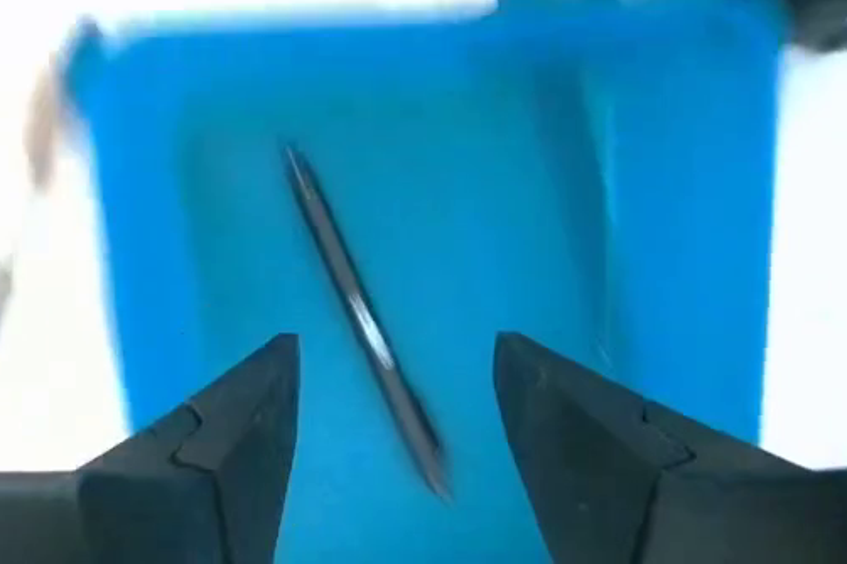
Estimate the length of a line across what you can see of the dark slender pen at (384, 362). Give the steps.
Actual size ≈ 15.5 cm
Endpoints: (285, 149), (447, 497)
Size in the image = √((447 − 285)² + (497 − 149)²) = 384 px
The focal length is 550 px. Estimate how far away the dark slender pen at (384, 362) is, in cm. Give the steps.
Distance = focal length × actual size ÷ size in the image = 550 × 15.5 ÷ 384 = 22.2 cm
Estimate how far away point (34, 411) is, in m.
0.203
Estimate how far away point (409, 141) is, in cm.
20.6
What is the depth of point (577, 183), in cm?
21.5
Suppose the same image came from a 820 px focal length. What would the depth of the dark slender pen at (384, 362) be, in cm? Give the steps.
Distance = focal length × actual size ÷ size in the image = 820 × 15.5 ÷ 384 = 33.1 cm
